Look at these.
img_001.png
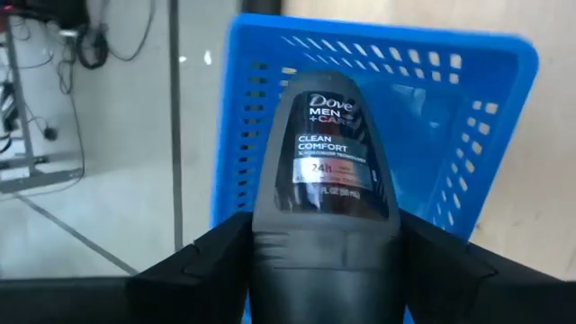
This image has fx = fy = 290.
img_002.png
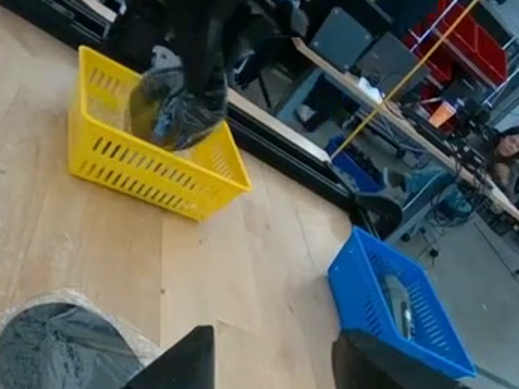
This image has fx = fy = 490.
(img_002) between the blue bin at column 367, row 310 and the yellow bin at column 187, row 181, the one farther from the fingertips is the blue bin.
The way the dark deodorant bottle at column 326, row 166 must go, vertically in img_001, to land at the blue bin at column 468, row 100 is up.
